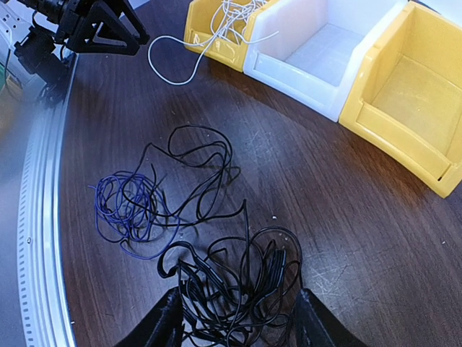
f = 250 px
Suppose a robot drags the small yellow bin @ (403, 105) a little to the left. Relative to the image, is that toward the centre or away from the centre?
toward the centre

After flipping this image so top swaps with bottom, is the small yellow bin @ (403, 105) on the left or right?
right

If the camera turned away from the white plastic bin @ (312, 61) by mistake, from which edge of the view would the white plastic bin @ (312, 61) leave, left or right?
right

